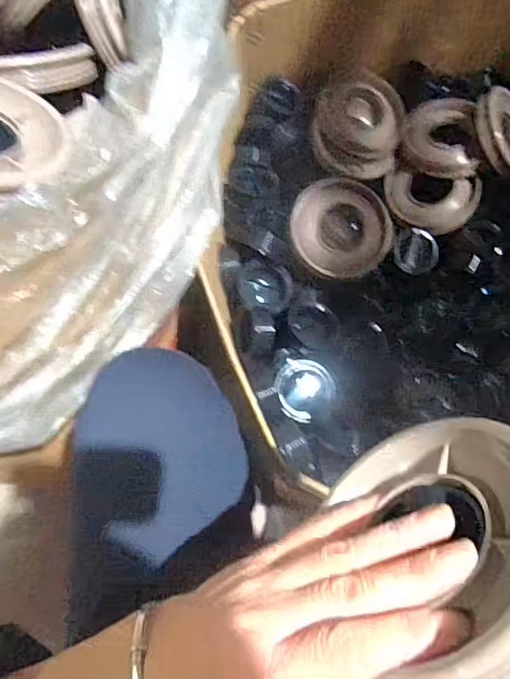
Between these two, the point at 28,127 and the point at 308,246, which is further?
the point at 308,246

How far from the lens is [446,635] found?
7.53 inches

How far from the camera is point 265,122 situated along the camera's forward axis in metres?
0.756

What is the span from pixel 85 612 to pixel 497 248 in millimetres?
639

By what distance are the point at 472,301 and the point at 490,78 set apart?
374 millimetres

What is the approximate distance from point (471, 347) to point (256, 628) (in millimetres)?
525

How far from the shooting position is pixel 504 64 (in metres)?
0.771

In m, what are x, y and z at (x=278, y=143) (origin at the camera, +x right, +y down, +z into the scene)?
(0.034, -0.285, 0.756)

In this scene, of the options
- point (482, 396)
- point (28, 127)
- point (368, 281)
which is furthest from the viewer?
point (368, 281)

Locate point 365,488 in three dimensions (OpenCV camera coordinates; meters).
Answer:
(0.059, 0.079, 0.277)

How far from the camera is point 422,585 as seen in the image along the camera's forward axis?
0.667 ft

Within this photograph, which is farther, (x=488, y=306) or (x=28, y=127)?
(x=488, y=306)

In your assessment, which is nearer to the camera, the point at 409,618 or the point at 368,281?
the point at 409,618

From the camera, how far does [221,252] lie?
0.672m

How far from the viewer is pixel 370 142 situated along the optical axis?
759 millimetres

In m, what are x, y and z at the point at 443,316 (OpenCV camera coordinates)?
(0.247, -0.030, 0.679)

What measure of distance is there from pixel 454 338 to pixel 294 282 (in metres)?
0.216

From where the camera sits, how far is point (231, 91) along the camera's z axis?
1.619 ft

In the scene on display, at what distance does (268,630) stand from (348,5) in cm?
75.0

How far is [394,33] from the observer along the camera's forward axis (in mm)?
735

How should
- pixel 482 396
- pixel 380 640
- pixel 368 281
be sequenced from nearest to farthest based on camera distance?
pixel 380 640
pixel 482 396
pixel 368 281

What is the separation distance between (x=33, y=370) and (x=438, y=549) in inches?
12.92

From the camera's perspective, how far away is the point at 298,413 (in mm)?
599
